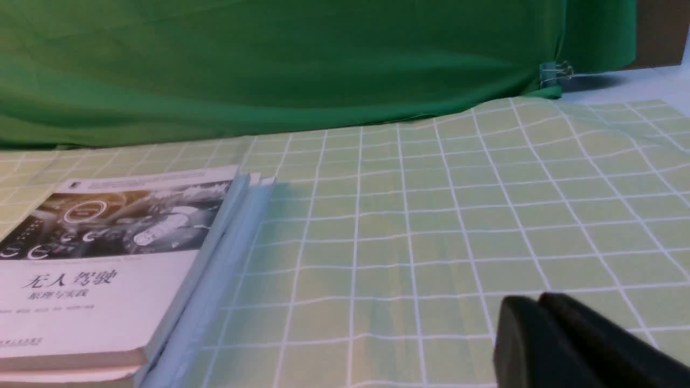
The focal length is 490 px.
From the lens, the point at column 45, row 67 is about 633 millimetres away.
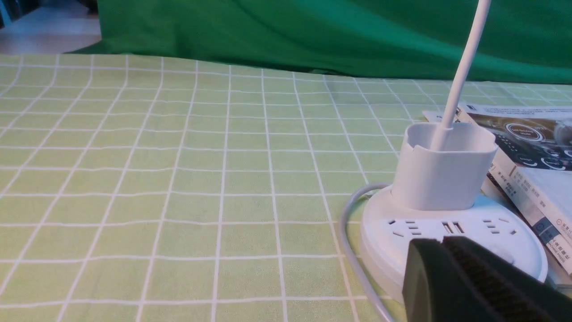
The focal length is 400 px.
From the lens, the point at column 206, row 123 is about 488 millimetres away.
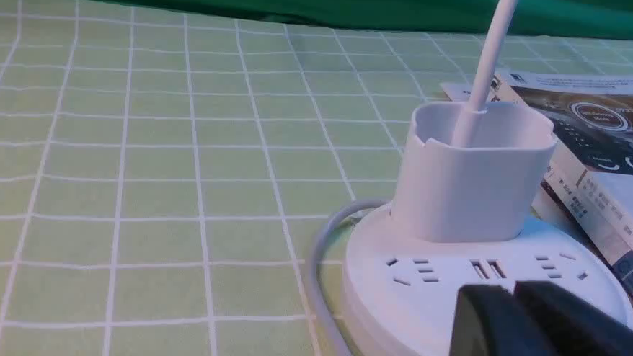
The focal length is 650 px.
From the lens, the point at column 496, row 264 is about 326 millimetres away.
